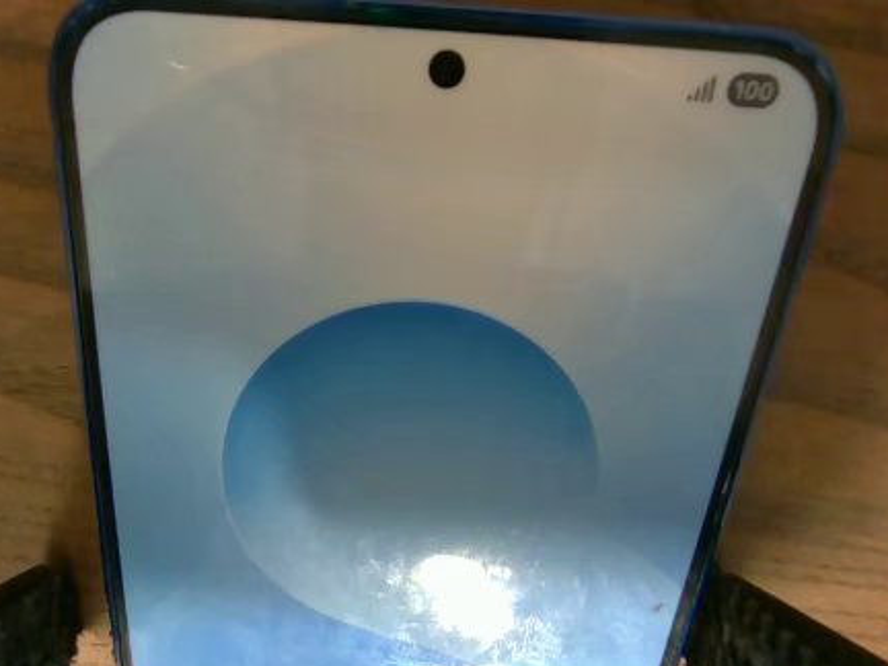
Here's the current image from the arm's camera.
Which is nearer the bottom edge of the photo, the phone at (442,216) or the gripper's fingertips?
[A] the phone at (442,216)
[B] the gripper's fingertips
B

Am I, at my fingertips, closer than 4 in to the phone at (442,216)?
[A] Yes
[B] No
A

